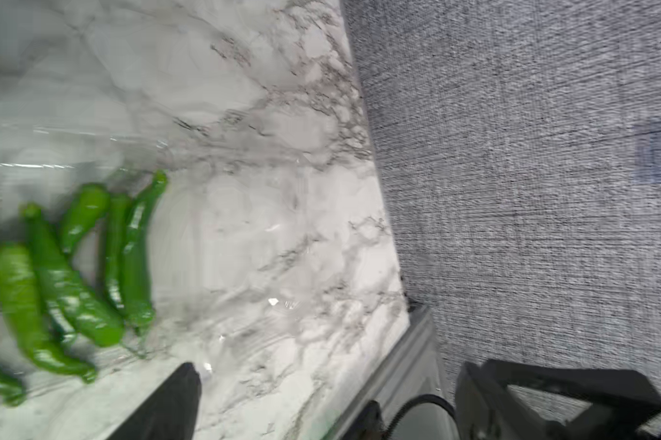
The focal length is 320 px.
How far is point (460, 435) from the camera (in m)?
0.07
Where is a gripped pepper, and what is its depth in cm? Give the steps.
Pixel: (90, 315)
Endpoints: (27, 233), (109, 346)
Size in the image = sqrt((109 - 27)**2 + (346 - 233)**2) = 140 px
Physical size ~ 8.6 cm
Depth = focal length * physical size / size in the image = 320 * 8.6 / 140 = 19.7 cm
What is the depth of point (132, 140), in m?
0.25
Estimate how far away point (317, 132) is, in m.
0.42
